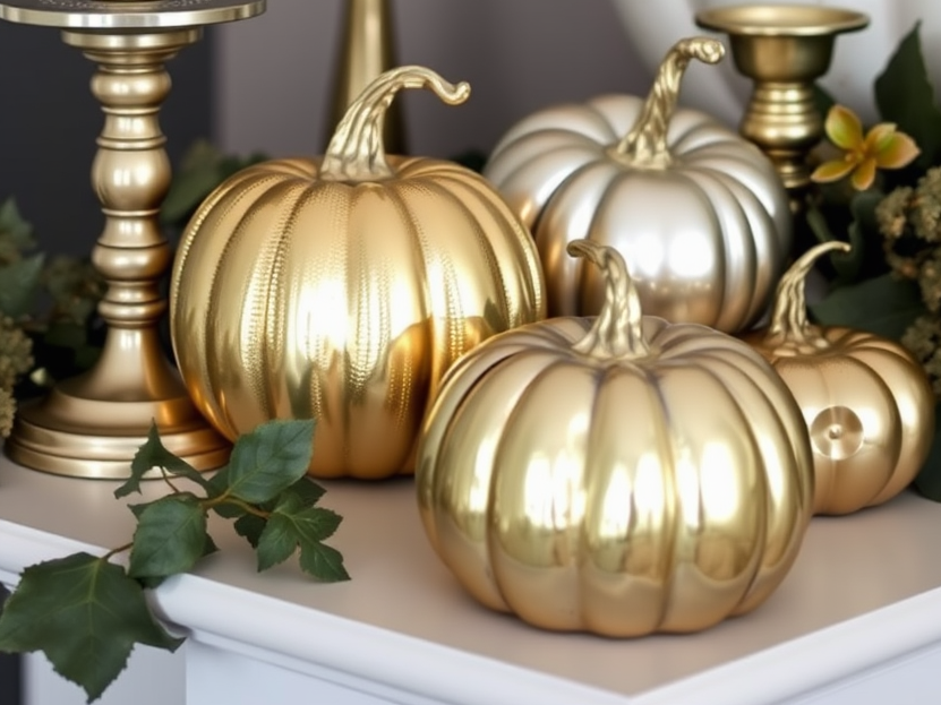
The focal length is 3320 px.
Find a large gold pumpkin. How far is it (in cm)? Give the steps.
Pixel: (348, 290)
Edges: (199, 407), (479, 178)
Span in the image = √((479 - 199)² + (407 - 178)²) = 362 px
True span ≈ 11.2 cm
Distance from the camera = focal length · true span / span in the image = 3320 · 11.2 / 362 = 102.7 cm
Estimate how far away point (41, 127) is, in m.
1.568
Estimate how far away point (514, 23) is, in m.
1.584
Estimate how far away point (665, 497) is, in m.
0.922
